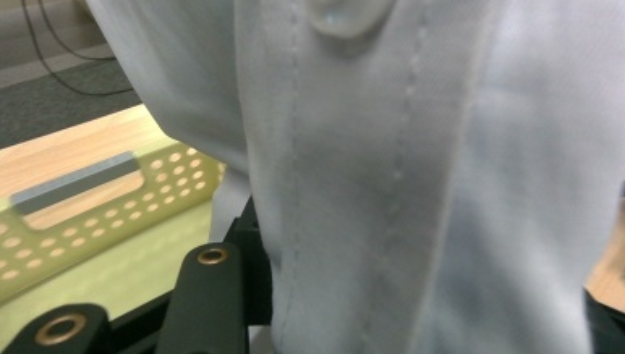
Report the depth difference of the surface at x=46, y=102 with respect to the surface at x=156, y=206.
84.3 cm
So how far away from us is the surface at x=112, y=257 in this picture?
29.2 cm
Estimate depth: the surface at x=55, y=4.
123.0 cm
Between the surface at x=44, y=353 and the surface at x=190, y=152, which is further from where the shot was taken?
The surface at x=190, y=152
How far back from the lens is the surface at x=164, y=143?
27.5 cm
